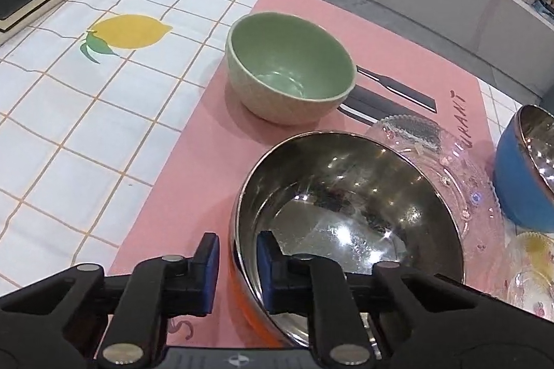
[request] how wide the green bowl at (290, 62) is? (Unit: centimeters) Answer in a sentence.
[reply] From the image, the width of the green bowl at (290, 62) is estimated at 9.4 centimeters.
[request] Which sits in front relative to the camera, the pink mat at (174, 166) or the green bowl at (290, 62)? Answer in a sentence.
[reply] Between the pink mat at (174, 166) and the green bowl at (290, 62), the one closer to the camera is the pink mat.
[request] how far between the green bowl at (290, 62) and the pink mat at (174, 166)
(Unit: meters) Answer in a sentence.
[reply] The vector from the green bowl at (290, 62) to the pink mat at (174, 166) has a length of 0.127 meters.
